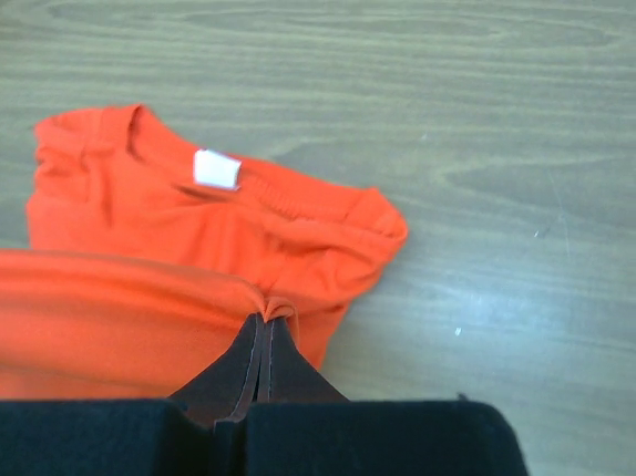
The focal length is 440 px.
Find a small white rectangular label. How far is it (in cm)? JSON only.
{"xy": [216, 171], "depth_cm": 27.1}
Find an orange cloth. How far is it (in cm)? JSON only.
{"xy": [150, 268], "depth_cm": 18.0}
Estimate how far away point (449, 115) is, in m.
0.269
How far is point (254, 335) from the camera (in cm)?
12.2
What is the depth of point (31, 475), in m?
0.031
